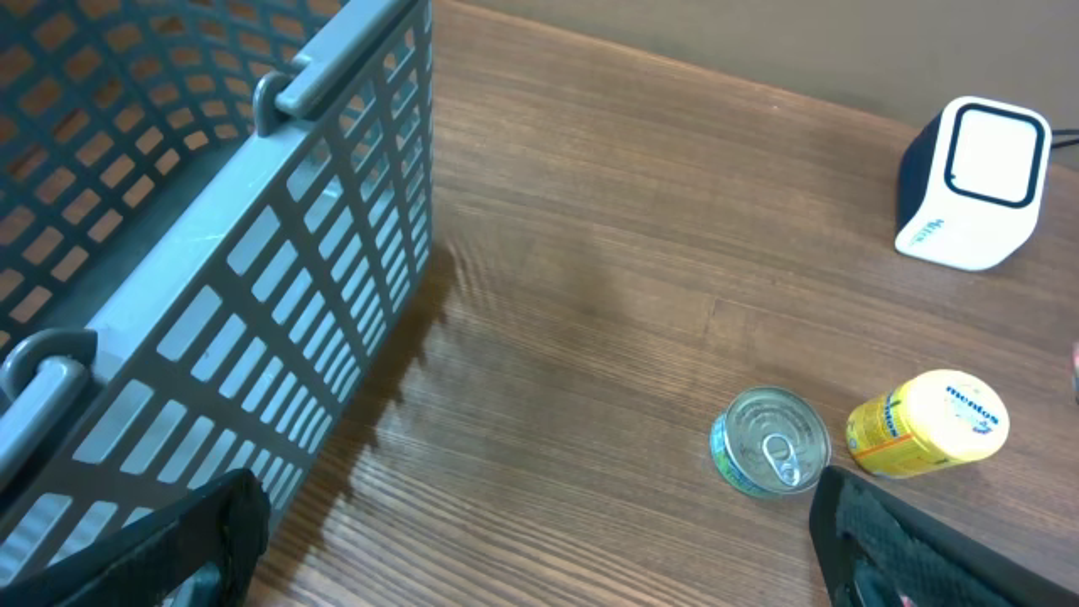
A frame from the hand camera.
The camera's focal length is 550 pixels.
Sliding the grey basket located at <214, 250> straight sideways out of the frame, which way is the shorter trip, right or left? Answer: left
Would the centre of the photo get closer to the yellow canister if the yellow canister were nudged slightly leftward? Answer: yes
